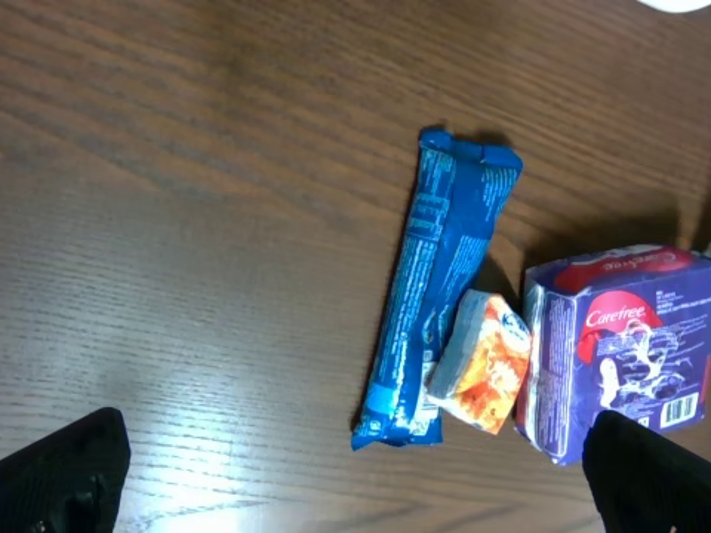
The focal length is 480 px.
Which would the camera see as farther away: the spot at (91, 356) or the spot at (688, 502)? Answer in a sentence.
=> That's the spot at (91, 356).
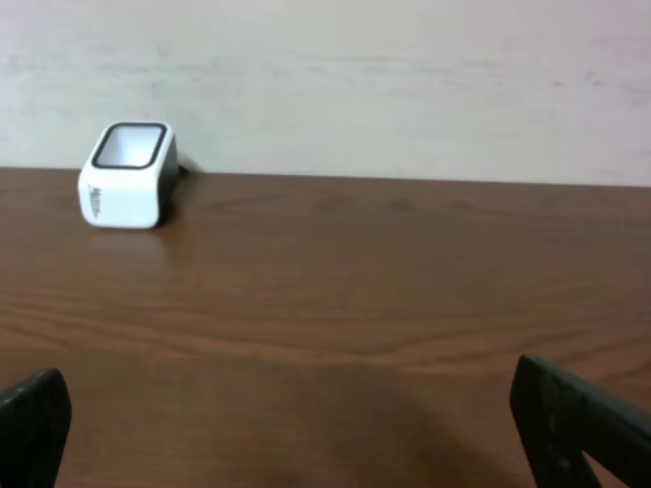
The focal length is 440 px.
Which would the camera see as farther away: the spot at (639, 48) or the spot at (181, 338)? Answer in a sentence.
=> That's the spot at (639, 48).
